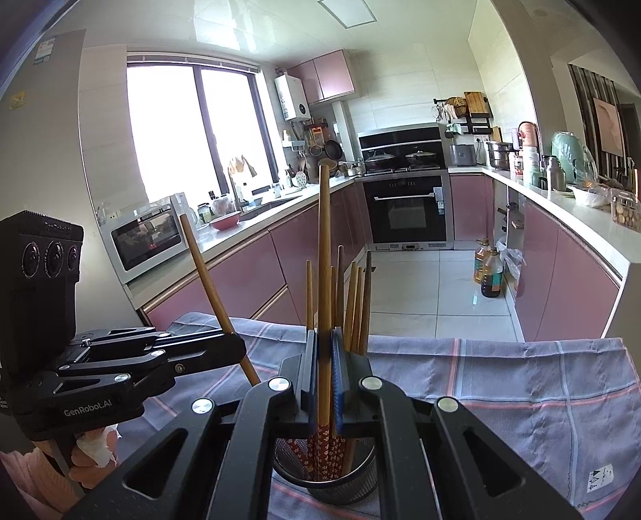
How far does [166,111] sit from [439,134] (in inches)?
93.85

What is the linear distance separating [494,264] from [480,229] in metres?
0.71

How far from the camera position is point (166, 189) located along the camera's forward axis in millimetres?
1242

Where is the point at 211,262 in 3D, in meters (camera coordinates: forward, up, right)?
(0.856, 0.056, -0.411)

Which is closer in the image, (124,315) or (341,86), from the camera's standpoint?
(124,315)

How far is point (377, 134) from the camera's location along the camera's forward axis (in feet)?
7.30

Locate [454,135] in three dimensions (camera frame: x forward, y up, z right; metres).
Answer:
(1.932, 1.450, 1.351)

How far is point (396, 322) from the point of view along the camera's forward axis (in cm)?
145.5

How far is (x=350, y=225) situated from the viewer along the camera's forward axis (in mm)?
2123

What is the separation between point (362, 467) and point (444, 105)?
2801 millimetres

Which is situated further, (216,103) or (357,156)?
(357,156)

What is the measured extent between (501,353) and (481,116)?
262.1 cm

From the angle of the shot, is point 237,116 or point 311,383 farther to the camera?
point 237,116

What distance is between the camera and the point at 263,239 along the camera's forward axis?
1116mm

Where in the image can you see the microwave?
[146,242]

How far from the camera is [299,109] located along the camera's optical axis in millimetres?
2062

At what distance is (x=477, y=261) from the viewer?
1.50m

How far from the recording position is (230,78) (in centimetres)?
156.8
